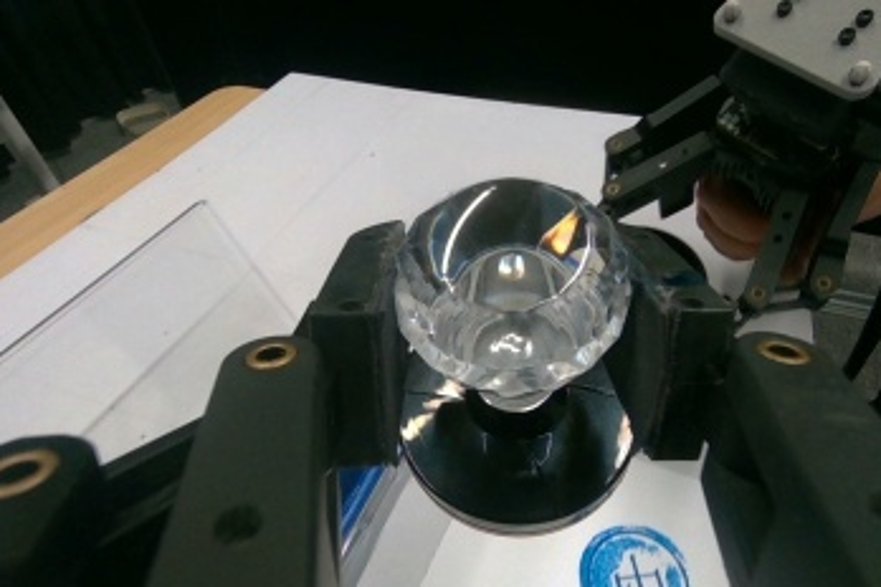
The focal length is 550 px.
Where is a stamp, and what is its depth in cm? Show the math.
Position in the image: (634, 568)
Endpoints: (581, 566), (684, 566)
Apparent size = 684 - 581 = 103 px
Actual size ≈ 4.2 cm
Distance = focal length * actual size / apparent size = 550 * 4.2 / 103 = 22.4 cm
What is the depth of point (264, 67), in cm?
118.0
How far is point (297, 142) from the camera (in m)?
0.484
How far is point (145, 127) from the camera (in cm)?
207.8
